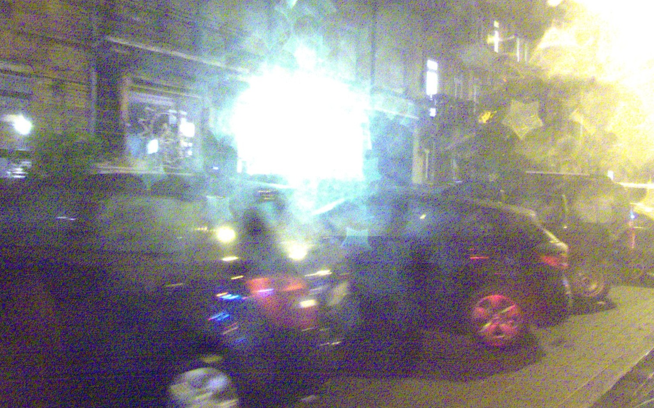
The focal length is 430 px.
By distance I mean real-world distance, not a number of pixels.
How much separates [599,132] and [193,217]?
40849 mm

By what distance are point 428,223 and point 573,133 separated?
111ft

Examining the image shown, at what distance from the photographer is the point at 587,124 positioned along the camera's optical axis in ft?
115

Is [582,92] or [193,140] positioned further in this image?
[582,92]

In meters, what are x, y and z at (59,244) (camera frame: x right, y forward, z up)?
(-1.70, 2.65, -0.25)

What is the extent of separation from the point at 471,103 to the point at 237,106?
463 inches

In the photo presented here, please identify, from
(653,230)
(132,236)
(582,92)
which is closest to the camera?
(132,236)

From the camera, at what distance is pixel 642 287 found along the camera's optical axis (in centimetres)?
777

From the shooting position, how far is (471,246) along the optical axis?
4.40 m

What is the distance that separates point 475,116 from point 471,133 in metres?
3.84

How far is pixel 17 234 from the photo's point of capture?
2850 millimetres

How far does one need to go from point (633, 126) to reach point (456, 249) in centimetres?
4801

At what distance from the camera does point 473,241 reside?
4451mm

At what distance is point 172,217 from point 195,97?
10.1 meters

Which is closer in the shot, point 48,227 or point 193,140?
point 48,227

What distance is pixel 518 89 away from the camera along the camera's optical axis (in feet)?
62.3

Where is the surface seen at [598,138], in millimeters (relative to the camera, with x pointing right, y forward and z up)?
(21538, 35904, 5057)

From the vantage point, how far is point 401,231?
15.1 ft

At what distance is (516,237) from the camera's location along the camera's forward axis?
4.42 meters

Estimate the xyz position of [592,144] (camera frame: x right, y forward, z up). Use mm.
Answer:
(18938, 32293, 4089)

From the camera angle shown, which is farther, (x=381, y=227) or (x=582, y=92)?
(x=582, y=92)

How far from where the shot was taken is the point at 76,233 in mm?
2672

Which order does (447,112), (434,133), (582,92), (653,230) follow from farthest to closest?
(582,92) > (447,112) > (434,133) > (653,230)
